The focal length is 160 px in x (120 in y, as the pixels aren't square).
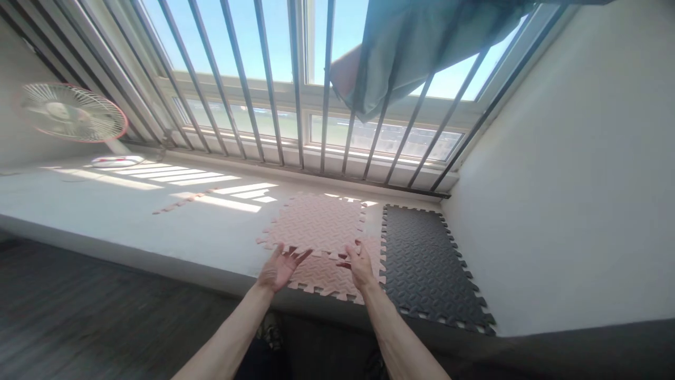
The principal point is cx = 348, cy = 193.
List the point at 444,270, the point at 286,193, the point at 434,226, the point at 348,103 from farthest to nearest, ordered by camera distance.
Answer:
the point at 286,193 > the point at 434,226 > the point at 348,103 > the point at 444,270

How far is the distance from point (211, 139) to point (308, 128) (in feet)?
1.91

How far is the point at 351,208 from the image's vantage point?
0.61 meters

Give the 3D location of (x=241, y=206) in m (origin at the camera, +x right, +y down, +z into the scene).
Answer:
(-0.506, 0.084, 0.775)

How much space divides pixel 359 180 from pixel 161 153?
4.401ft

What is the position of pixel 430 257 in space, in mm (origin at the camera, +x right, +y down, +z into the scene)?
(307, 318, 610)

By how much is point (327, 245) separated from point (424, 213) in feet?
1.95

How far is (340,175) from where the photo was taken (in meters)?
0.93

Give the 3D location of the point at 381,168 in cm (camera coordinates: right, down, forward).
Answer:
(17.7, -16.9, 85.9)

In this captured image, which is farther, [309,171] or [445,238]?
[309,171]

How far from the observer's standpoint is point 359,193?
992 millimetres

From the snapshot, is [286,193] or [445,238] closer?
[445,238]

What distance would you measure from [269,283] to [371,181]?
715mm

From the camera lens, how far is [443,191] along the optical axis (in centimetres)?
87.1

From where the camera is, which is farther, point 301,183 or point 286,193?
point 301,183

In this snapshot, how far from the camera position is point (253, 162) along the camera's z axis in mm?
1000

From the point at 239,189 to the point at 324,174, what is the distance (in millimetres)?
477

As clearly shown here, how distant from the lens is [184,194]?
0.82 meters

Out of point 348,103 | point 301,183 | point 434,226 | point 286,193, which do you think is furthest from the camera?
point 301,183

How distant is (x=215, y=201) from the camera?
789 mm

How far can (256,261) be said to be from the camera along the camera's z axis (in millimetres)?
530

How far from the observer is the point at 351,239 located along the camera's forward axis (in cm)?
49.3

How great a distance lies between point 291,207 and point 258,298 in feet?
1.12
